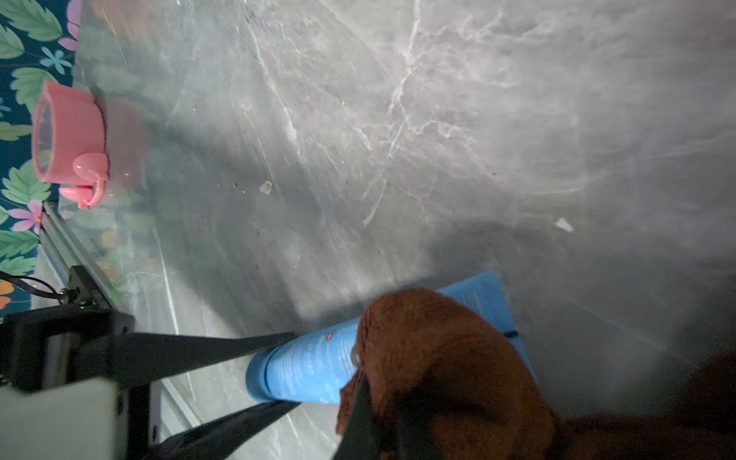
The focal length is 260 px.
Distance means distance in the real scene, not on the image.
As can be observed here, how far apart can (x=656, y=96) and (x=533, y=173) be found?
43mm

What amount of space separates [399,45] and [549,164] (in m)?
0.093

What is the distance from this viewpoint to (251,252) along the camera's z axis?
0.191 meters

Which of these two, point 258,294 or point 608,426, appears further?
point 258,294

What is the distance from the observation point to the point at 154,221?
26.7 cm

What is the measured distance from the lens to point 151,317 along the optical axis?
0.267 m

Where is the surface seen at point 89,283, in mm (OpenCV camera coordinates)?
(-382, 73, 342)

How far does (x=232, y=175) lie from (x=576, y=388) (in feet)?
0.777

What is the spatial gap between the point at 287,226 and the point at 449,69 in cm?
12.7

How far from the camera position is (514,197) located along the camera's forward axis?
0.110 metres

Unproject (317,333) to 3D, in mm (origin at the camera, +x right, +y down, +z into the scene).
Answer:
(-32, 56, 142)

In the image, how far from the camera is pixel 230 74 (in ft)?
0.674

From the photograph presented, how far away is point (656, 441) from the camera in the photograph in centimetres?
8.7

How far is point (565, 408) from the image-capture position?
3.97 inches

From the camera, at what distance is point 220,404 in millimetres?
208

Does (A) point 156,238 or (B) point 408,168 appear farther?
(A) point 156,238

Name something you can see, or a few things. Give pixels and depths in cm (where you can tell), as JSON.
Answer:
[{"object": "brown cloth", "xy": [437, 350]}, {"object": "pink cup", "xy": [71, 135], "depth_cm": 31.2}, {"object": "tube", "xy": [493, 295]}]

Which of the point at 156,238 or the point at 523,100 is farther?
the point at 156,238
